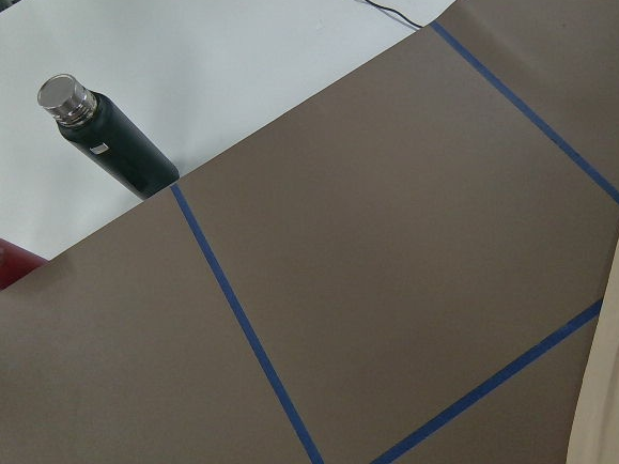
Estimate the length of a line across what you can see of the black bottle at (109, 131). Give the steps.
True size ≈ 6.7 cm
Opposite edges: (86, 155), (125, 116)
Apparent size = √((125 − 86)² + (155 − 116)²) = 55 px
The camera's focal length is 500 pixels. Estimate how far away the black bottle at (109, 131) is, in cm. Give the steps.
Depth = focal length × true size ÷ apparent size = 500 × 6.7 ÷ 55 = 60.9 cm
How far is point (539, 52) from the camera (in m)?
0.616
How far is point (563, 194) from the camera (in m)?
0.537
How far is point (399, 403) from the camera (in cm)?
48.0
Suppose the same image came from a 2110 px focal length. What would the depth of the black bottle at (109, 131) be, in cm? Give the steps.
Depth = focal length × true size ÷ apparent size = 2110 × 6.7 ÷ 55 = 257.0 cm
